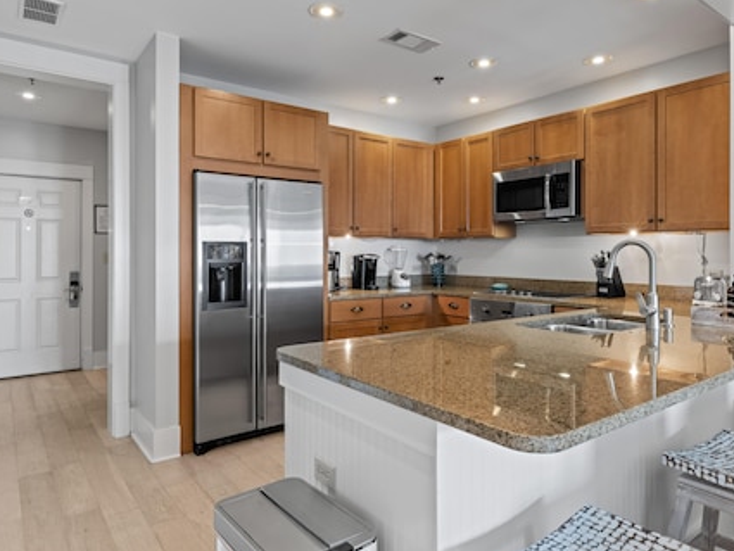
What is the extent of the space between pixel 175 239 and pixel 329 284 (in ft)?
4.26

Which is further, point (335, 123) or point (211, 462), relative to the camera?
point (335, 123)

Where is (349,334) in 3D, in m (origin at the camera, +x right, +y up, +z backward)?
(-0.12, -0.44, -4.05)

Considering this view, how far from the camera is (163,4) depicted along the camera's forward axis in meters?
2.74

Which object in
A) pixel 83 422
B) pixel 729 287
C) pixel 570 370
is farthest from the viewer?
pixel 83 422

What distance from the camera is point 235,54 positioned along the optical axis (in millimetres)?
3429

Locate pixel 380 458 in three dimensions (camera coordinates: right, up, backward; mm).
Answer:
(37, -452, -1340)

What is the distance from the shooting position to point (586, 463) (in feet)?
5.28

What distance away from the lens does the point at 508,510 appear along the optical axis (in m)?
1.37

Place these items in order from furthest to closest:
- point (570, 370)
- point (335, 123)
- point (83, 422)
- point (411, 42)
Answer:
point (335, 123)
point (83, 422)
point (411, 42)
point (570, 370)

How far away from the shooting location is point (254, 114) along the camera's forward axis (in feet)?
11.6

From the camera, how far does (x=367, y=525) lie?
1.27 metres

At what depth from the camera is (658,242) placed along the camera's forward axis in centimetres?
368

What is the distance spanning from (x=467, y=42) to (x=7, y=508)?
139 inches

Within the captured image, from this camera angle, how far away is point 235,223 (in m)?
3.45

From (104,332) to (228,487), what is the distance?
11.8 feet

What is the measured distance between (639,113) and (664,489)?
8.14 feet

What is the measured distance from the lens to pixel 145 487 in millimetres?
2921

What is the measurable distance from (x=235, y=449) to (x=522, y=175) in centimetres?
291

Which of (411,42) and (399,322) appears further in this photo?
(399,322)

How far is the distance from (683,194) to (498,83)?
157cm

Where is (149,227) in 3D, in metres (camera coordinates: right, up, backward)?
(-1.34, 0.31, -3.31)

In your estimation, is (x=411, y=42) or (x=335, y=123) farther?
(x=335, y=123)
